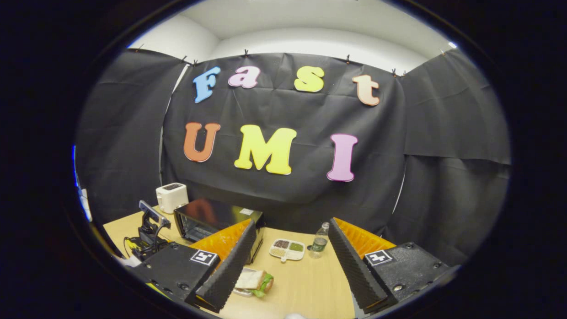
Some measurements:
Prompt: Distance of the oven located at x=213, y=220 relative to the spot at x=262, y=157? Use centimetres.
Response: 49.1 centimetres.

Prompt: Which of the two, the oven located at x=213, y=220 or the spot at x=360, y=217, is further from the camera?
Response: The spot at x=360, y=217.

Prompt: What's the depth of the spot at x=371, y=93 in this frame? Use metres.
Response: 0.730 metres.

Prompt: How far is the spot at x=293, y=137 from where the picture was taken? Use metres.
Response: 0.817 metres.

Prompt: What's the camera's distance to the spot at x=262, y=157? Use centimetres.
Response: 84.4 centimetres.

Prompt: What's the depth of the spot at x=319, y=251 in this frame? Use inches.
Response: 19.5 inches.

